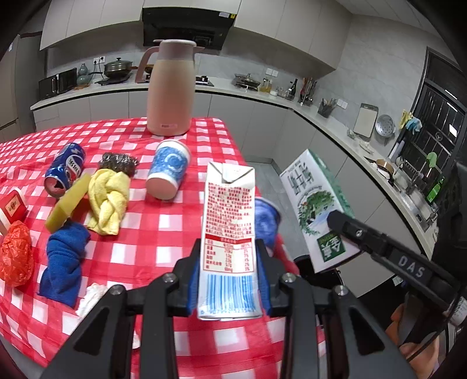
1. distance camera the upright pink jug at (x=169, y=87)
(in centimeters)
It's about 35.1 cm away.
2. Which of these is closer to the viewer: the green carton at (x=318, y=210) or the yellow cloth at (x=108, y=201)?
Going with the green carton.
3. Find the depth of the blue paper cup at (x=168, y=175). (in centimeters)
Somewhere near 25.5 cm.
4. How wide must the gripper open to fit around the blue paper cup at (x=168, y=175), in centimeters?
Around 5.6 cm, I'd say.
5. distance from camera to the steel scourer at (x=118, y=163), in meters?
I'd estimate 0.277 m.
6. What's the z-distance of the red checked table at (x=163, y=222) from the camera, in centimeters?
The depth is 25.3 cm.
